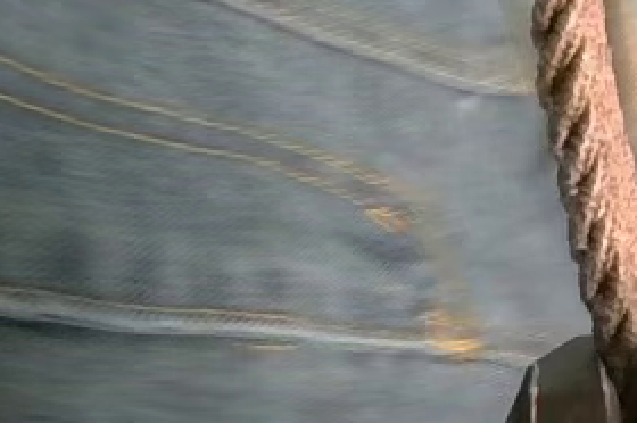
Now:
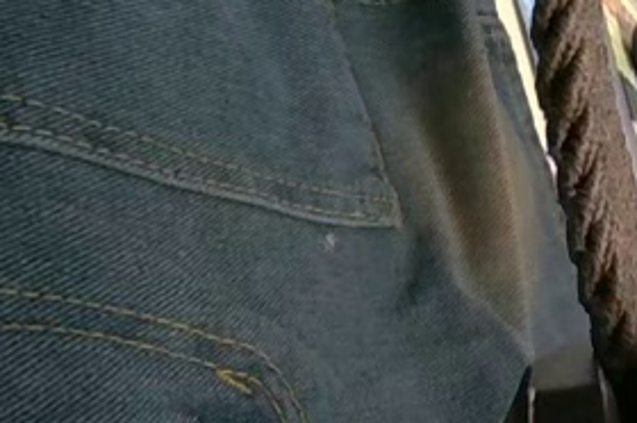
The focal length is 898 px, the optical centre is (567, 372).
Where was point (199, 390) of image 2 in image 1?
[355, 223]
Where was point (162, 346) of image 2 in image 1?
[322, 181]
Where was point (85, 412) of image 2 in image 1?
[261, 231]
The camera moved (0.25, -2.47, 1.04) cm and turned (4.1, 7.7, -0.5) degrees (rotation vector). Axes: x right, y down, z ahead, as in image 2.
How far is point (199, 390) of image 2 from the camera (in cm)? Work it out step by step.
In image 1: (355, 223)
Lens distortion: small
Corrected for the turn = (355, 223) rotated by (-4.1, -7.7, 0.5) degrees = (226, 281)
Shift in y = 281 - 390 = -109 px
Pixels from centre = 281 - 372 = -91 px
Depth = (focal length * move down - pixels from centre * move ahead) / shift = (898 * (-2.47) - (-91) * 1.04) / (-109) = (-2218.06 - (-94.64)) / (-109) = -2123.42 / (-109) = 19.5 cm
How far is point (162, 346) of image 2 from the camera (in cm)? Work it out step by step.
In image 1: (322, 181)
Lens distortion: small
Corrected for the turn = (322, 181) rotated by (-4.1, -7.7, 0.5) degrees = (192, 237)
Shift in y = 237 - 346 = -109 px
Pixels from centre = 237 - 372 = -135 px
Depth = (focal length * move down - pixels from centre * move ahead) / shift = (898 * (-2.47) - (-135) * 1.04) / (-109) = (-2218.06 - (-140.4)) / (-109) = -2077.66 / (-109) = 19.1 cm
